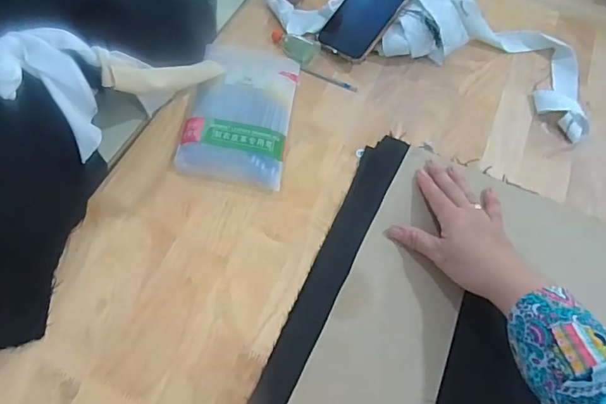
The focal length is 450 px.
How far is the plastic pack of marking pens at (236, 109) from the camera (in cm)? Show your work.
Edges: (252, 50), (225, 181)
Real span ≈ 15.2 cm
Apparent span = √((252 − 225)² + (181 − 50)²) = 134 px
Distance = focal length × real span / apparent span = 450 × 15.2 / 134 = 51.0 cm
